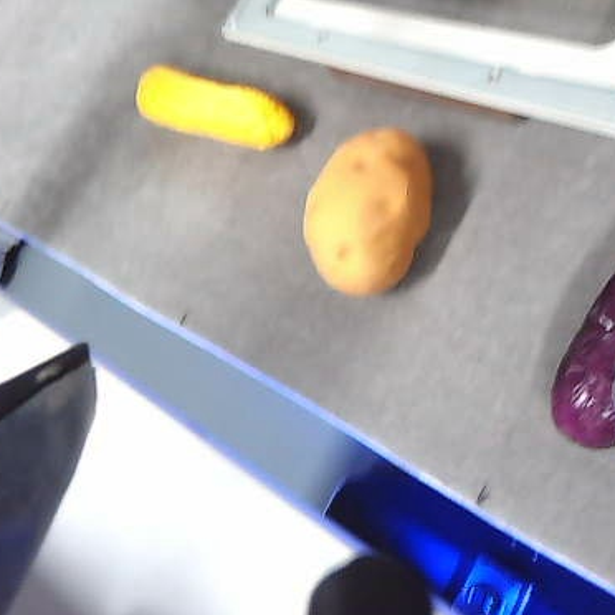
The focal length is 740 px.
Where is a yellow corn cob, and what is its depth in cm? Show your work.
Location: (182, 101)
Endpoints: (209, 136), (221, 83)
Span in the image = sqrt((221 - 209)^2 + (136 - 83)^2) = 54 px
True span: about 3.6 cm
Distance = focal length * true span / span in the image = 740 * 3.6 / 54 = 49.3 cm
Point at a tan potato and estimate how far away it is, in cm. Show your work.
Location: (372, 189)
Endpoints: (368, 131), (368, 293)
Span in the image = 293 - 131 = 162 px
True span: about 8.7 cm
Distance = focal length * true span / span in the image = 740 * 8.7 / 162 = 39.7 cm
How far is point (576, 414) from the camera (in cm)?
31.7
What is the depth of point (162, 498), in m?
0.436
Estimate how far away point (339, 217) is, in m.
0.380
